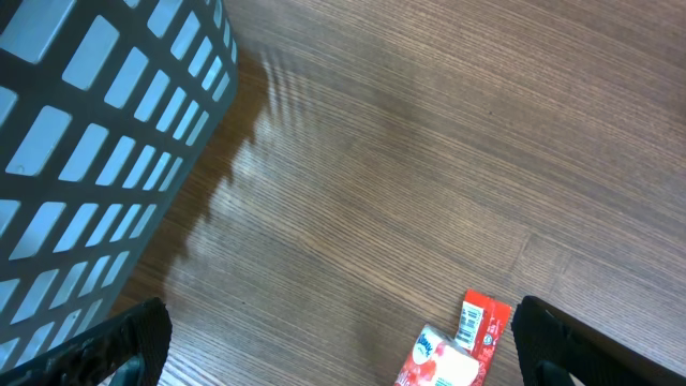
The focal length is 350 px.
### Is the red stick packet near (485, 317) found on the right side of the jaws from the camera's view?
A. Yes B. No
A

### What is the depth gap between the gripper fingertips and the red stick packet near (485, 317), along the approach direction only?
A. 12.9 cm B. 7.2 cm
A

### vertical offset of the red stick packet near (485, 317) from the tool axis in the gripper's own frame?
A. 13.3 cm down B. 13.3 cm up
A

